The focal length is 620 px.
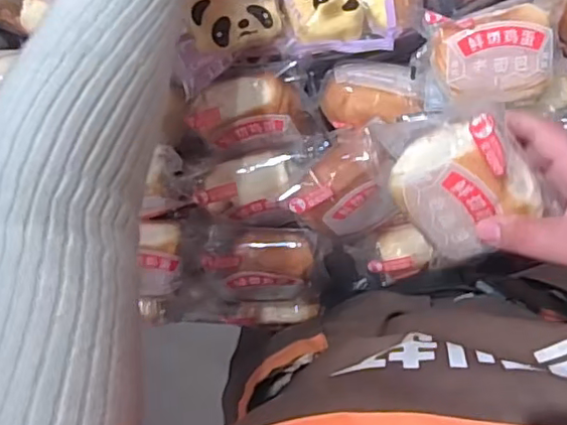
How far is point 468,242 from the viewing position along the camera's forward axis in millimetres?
386

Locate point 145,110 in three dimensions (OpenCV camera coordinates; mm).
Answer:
(-84, -63, 380)

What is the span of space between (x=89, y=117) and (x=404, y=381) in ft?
0.72

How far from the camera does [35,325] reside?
0.28 metres

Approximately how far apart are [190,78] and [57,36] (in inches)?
6.23

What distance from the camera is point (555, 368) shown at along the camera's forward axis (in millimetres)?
333

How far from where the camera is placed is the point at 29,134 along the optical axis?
1.094 ft

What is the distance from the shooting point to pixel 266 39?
526 millimetres

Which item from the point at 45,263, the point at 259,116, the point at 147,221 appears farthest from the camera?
the point at 147,221

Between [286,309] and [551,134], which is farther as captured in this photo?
[286,309]

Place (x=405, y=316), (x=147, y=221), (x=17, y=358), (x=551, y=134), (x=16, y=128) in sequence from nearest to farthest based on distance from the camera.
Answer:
(x=17, y=358) < (x=16, y=128) < (x=551, y=134) < (x=405, y=316) < (x=147, y=221)

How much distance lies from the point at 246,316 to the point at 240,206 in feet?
0.45

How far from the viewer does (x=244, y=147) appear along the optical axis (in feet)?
1.78

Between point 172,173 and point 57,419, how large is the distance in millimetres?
318

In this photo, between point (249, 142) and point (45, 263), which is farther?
point (249, 142)

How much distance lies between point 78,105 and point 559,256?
0.28 m

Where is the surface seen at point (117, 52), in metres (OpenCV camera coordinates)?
(-0.100, -0.096, 0.373)

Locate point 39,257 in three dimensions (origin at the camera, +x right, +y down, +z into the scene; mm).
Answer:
(-119, 22, 303)

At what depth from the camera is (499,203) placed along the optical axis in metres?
0.37

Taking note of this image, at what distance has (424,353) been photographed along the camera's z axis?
0.31 meters

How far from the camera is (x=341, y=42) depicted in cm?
50.9

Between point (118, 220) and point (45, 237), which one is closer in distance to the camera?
point (45, 237)

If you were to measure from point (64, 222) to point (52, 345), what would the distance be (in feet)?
0.24
